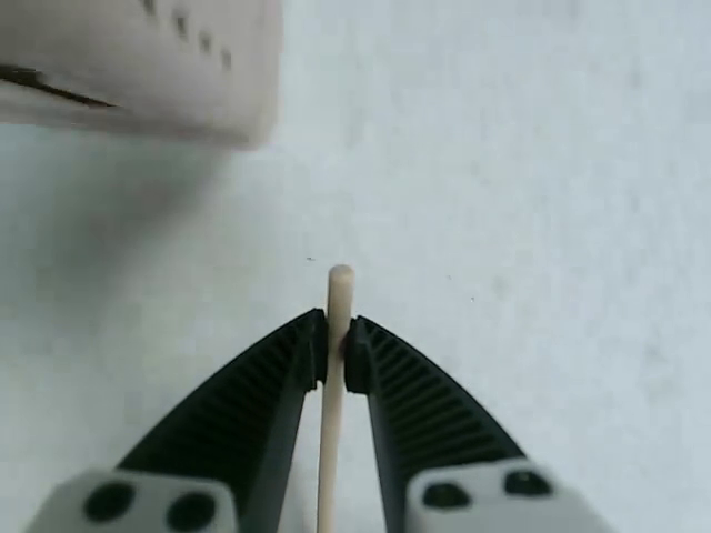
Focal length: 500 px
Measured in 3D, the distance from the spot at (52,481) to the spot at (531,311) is twenty-five centimetres.
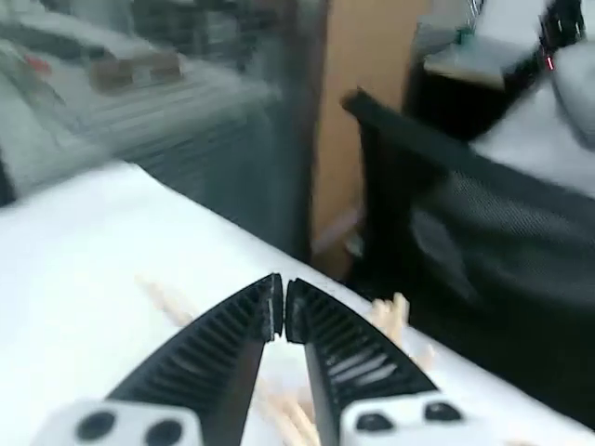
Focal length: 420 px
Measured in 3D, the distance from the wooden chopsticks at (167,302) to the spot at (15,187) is thirty-one centimetres.
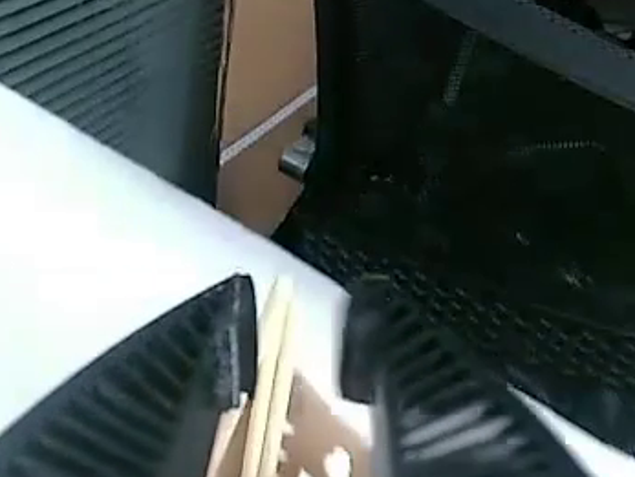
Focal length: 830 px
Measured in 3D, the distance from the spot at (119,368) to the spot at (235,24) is ninety-seven centimetres.
